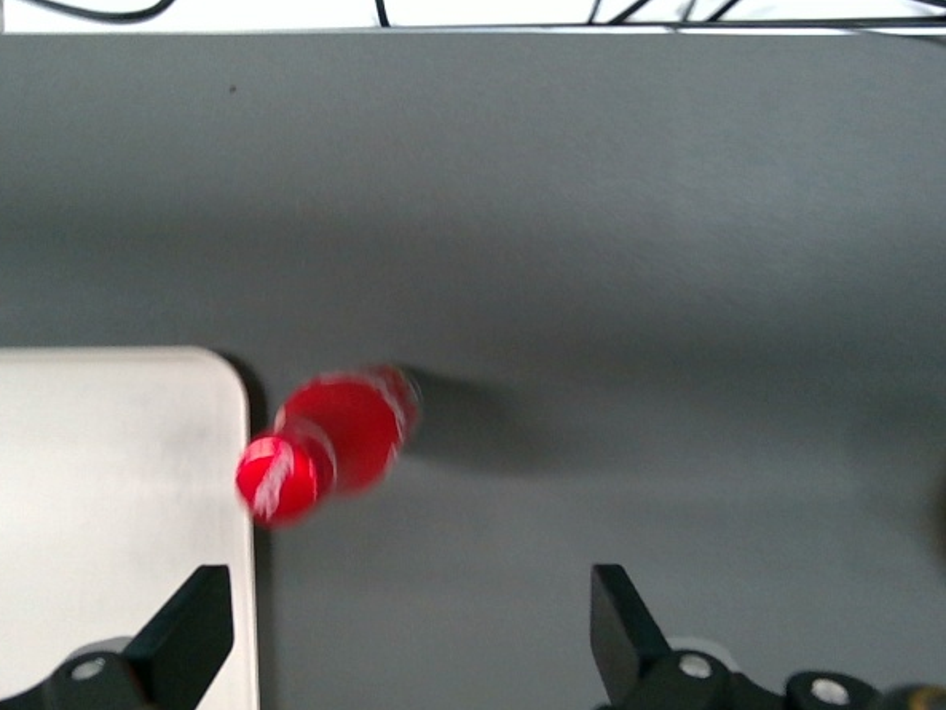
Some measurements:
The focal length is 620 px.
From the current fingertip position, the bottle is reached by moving 2.9 cm to the left, 1.8 cm up and 7.4 cm forward.
